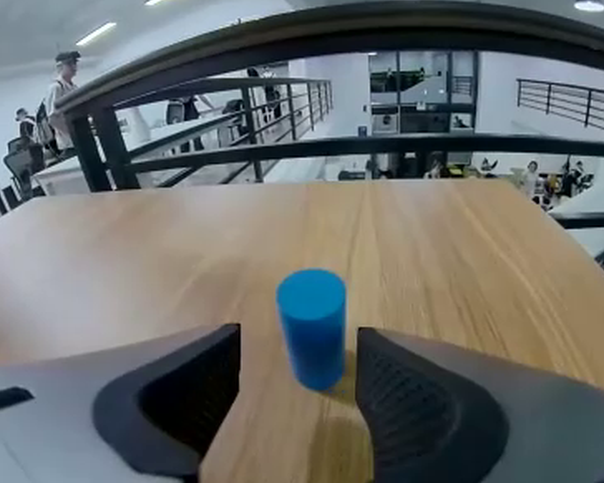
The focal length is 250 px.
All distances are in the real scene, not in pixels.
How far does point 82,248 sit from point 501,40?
2.358 feet

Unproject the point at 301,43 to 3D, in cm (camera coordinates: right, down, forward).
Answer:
(0.0, -32.8, 34.4)

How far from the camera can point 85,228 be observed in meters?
0.328

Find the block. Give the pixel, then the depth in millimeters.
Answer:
(314, 329), 100 millimeters

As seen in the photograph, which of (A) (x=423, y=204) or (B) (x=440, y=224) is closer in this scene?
(B) (x=440, y=224)

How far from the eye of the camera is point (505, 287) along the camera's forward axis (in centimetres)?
16.0

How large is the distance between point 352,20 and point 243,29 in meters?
0.189

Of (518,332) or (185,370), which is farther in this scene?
(518,332)

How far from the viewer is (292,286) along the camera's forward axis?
11.1 cm

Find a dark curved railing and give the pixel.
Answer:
[470, 24]

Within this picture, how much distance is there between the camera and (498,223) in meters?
0.226

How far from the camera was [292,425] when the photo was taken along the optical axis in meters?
0.112

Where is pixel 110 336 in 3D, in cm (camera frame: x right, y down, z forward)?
(-14.5, 7.6, 16.2)

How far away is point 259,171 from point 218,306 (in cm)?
188.2

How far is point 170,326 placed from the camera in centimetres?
17.0

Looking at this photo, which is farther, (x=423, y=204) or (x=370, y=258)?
(x=423, y=204)

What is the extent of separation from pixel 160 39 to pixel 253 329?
6160 mm

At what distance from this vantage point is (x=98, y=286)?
0.210 meters

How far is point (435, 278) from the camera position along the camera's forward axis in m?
0.182
